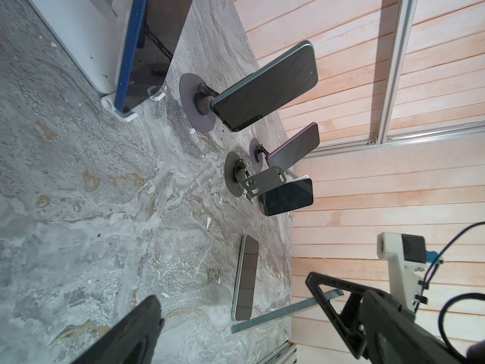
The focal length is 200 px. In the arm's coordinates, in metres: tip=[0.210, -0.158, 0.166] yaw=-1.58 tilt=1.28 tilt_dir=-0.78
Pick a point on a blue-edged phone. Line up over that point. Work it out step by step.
Blue-edged phone: at (158, 18)
Spot straight below the gripper: (62, 288)
Gap right in the picture ≈ -0.024 m (measured parallel to the ground, though from here the point appears right of the landing spot)
Gap up in the picture ≈ 0.177 m
Picture right, in the arm's axes = (cos(yaw), sin(yaw)) = (cos(-1.58), sin(-1.58)) = (-0.009, -1.000)
Picture up, in the arm's axes = (-sin(yaw), cos(yaw)) = (1.000, -0.009)
Move = gap right × picture right + gap up × picture up = -0.024 × (-0.009, -1.000) + 0.177 × (1.000, -0.009) = (0.177, 0.022) m
Target = tip + move = (0.210, -0.158) + (0.177, 0.022) = (0.387, -0.136) m
Length of the move = √(0.177² + 0.022²) = 0.178 m
Lined up before moving (within 0.02 m)? 0.178 ≥ 0.02, so no
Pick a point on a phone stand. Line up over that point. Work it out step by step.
Phone stand: at (265, 181)
Spot straight below the gripper: (62, 288)
Gap right in the picture ≈ 0.231 m
Gap up in the picture ≈ 0.140 m
Picture right, in the arm's axes = (cos(yaw), sin(yaw)) = (cos(-1.58), sin(-1.58)) = (-0.009, -1.000)
Picture up, in the arm's axes = (-sin(yaw), cos(yaw)) = (1.000, -0.009)
Move = gap right × picture right + gap up × picture up = 0.231 × (-0.009, -1.000) + 0.140 × (1.000, -0.009) = (0.138, -0.232) m
Target = tip + move = (0.210, -0.158) + (0.138, -0.232) = (0.348, -0.390) m
Length of the move = √(0.138² + (-0.232)²) = 0.270 m
Lined up before moving (within 0.02 m)? 0.270 ≥ 0.02, so no
